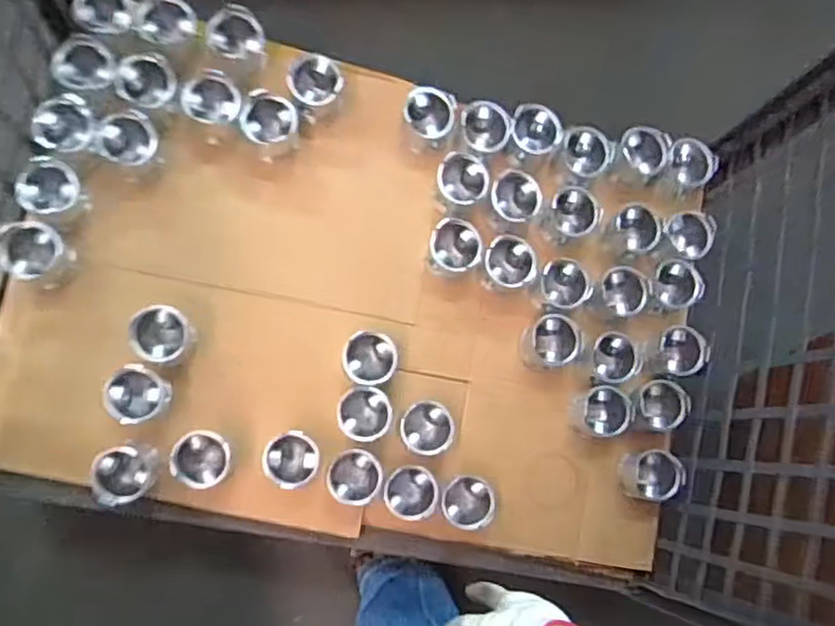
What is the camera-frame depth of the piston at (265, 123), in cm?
102.3
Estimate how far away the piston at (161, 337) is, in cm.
99.7
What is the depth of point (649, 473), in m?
1.05
